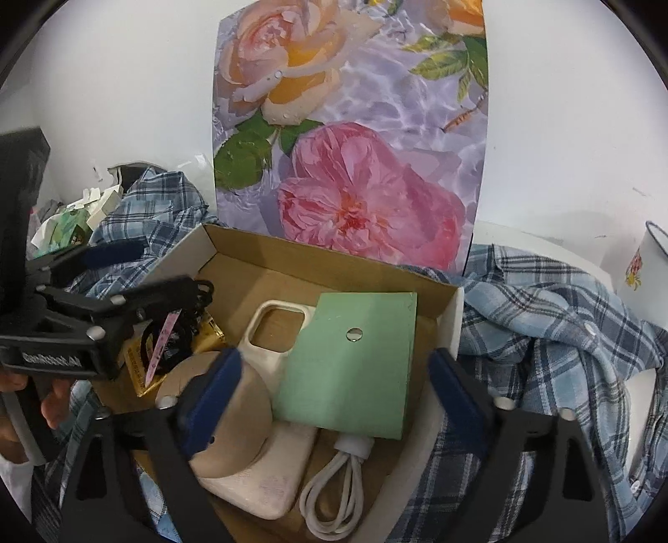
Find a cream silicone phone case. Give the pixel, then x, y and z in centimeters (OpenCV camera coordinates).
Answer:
[267,334], at (-4.7, 4.0, 17.7)

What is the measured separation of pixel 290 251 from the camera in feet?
0.650

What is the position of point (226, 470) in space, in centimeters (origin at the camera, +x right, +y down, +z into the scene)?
(-5.6, 10.1, 9.8)

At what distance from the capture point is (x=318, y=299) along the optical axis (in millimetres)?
196

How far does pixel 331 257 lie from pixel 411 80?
153 mm

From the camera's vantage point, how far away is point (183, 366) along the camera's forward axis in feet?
0.459

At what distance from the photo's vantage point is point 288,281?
0.214 metres

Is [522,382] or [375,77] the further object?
[375,77]

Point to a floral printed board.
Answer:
[355, 146]

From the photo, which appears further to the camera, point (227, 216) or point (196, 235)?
point (227, 216)

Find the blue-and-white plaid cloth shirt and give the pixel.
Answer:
(551, 334)

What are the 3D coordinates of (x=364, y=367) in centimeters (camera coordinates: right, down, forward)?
(1.7, 4.8, 13.3)

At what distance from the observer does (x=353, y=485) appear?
0.099 m

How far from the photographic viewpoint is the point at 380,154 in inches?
7.35

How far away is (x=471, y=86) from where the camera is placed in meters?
0.127

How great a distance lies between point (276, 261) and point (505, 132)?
273 millimetres

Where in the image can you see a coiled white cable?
[334, 493]

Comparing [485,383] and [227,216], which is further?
[227,216]

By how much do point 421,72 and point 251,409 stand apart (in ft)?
0.826

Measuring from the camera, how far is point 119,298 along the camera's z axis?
0.274 ft

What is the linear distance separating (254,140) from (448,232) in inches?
8.31
